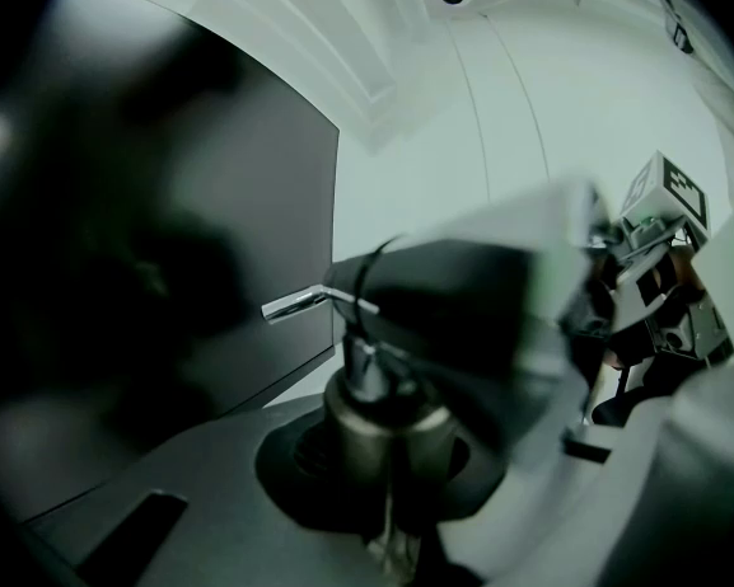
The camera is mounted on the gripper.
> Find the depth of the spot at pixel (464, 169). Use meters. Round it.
0.75 meters
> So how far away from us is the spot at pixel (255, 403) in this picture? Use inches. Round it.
7 inches
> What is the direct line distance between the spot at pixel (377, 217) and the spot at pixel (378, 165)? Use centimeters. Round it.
27 centimeters
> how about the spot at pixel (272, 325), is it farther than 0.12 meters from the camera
Yes
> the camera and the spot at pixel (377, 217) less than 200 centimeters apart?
Yes
